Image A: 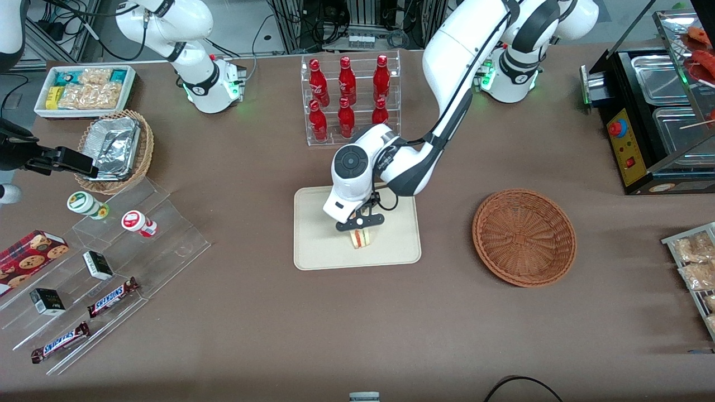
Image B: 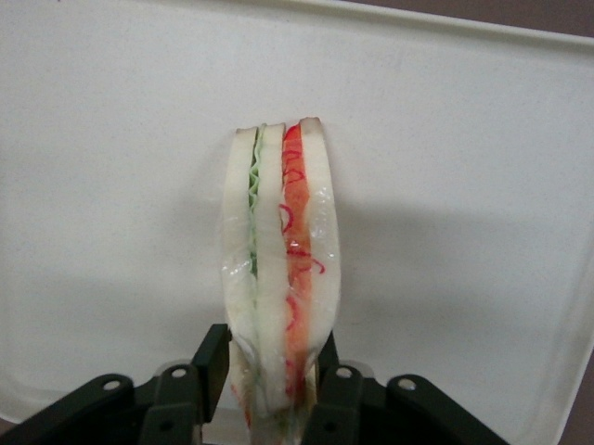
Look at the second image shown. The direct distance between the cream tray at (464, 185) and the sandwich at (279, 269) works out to 12cm.
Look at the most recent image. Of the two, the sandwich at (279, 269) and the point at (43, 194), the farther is the point at (43, 194).
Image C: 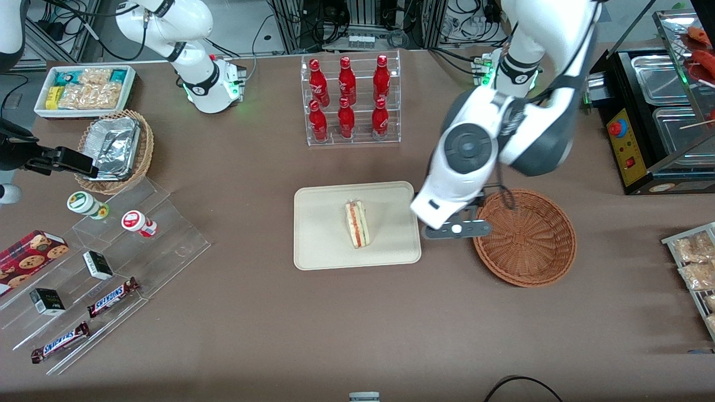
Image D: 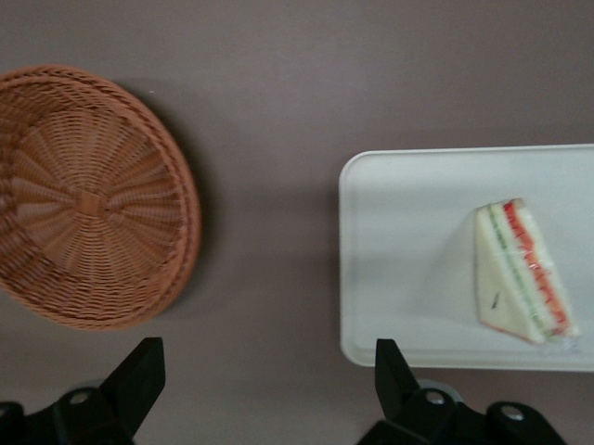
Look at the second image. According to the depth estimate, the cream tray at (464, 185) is 21cm from the camera.
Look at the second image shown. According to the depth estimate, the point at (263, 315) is 14cm from the camera.
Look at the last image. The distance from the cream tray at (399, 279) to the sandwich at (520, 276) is 13cm.
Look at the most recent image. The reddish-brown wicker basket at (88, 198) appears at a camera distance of 43cm.
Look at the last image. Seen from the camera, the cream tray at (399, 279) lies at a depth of 43cm.
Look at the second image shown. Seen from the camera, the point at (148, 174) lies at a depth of 20cm.
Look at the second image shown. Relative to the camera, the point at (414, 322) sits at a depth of 23cm.
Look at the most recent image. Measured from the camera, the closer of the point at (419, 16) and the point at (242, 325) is the point at (419, 16).
